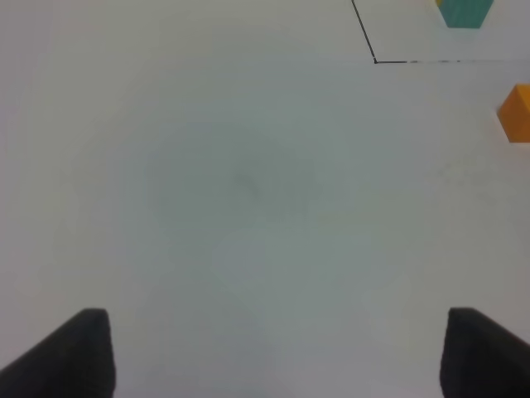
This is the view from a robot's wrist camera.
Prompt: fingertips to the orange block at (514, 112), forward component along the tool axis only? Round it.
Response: approximately 0.37 m

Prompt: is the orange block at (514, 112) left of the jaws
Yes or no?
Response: no

